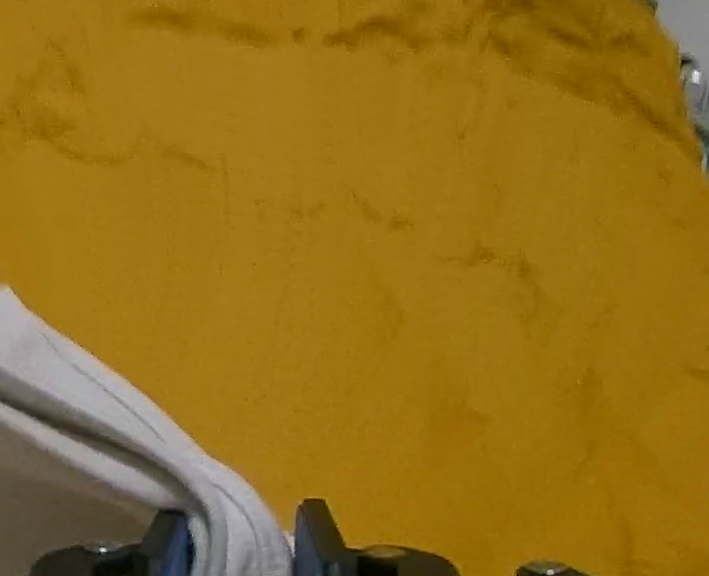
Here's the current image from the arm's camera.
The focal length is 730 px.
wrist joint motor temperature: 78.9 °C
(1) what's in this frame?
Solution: A wrist-camera view of a large mustard-yellow cloth filling most of the frame, with a folded whitish cloth at the dark gripper fingers in the lower left.
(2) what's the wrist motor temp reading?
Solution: The wrist joint motor is at 78.9 °C.
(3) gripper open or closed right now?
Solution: It's partly open, with the fingers apart and fabric bunched between them.
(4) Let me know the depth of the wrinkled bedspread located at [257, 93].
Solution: approx. 0.496 meters
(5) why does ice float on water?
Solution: Ice is less dense than liquid water because its molecules spread out when it freezes.
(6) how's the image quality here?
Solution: It's a bit soft and grainy, with fairly dim, even lighting.
